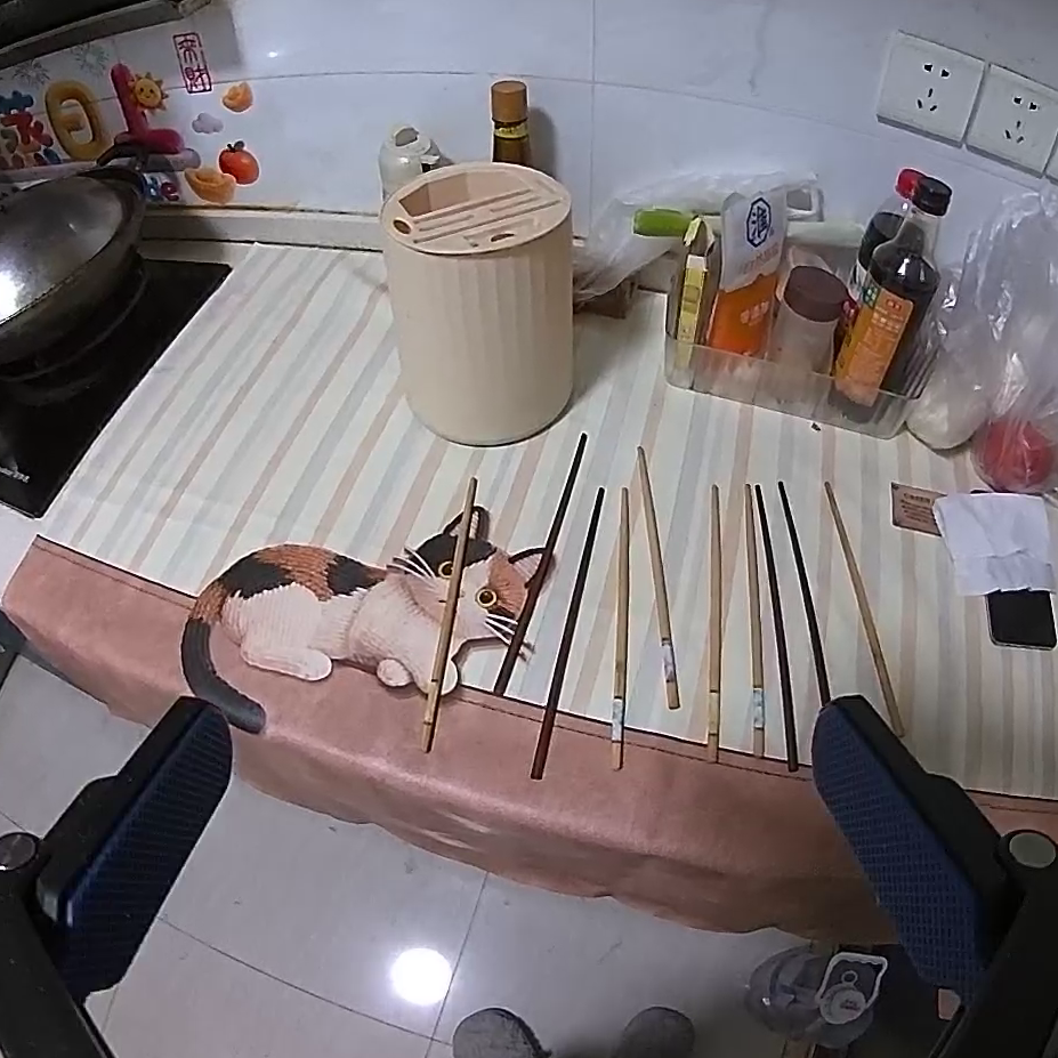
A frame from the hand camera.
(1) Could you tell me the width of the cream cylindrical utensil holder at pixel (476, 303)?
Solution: 0.140 m
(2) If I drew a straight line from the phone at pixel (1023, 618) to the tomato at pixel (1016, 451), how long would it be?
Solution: 0.155 m
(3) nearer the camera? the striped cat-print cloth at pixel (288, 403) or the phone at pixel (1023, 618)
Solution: the phone
